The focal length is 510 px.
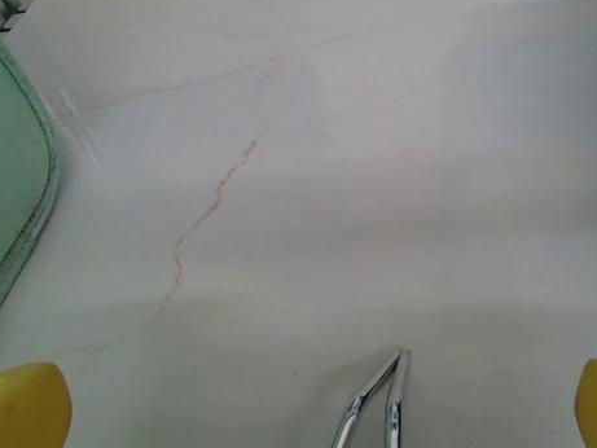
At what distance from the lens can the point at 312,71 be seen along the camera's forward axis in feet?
0.890

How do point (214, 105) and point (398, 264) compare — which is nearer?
point (398, 264)

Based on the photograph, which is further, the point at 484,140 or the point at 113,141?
the point at 113,141

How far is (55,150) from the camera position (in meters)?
0.239

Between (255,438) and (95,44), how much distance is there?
0.287 meters

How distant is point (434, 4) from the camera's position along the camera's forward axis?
0.293 meters

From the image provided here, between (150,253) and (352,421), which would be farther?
(150,253)

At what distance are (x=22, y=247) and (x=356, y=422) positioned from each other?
0.514ft

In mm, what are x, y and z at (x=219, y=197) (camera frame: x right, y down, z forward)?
(-34, -12, 223)

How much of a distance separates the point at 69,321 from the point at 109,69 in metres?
0.179

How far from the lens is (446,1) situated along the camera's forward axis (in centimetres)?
29.3

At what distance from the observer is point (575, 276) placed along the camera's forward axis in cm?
16.9

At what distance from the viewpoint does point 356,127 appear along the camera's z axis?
23.6 centimetres

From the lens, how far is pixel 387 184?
0.210 metres

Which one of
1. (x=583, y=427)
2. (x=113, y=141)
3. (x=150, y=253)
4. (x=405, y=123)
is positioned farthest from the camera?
(x=113, y=141)

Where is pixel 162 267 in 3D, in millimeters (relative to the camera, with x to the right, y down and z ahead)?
(-54, 17, 205)

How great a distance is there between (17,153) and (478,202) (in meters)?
0.191

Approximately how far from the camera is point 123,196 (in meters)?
0.236

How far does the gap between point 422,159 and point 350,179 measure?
32mm

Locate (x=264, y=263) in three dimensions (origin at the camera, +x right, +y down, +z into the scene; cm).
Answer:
(-1.3, 1.5, 19.6)

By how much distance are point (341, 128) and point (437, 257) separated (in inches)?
3.29

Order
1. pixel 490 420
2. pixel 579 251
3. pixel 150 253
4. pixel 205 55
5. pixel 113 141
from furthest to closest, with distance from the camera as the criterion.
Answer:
pixel 205 55 > pixel 113 141 > pixel 150 253 > pixel 579 251 > pixel 490 420

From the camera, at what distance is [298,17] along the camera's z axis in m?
0.312
